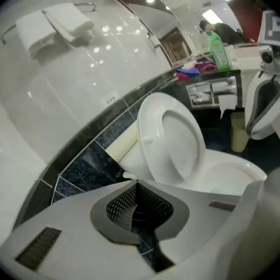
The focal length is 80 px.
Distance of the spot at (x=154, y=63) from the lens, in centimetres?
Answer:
Roughly 51.2 centimetres.
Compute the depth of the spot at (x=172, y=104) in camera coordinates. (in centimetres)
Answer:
Roughly 27.8 centimetres.
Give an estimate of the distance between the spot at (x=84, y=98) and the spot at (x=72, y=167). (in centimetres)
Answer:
Approximately 30.2 centimetres.
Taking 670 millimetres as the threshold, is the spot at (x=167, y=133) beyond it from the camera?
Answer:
No
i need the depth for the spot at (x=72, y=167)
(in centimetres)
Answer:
About 28.9 centimetres.
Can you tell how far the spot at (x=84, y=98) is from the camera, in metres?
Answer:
Approximately 0.286 metres.
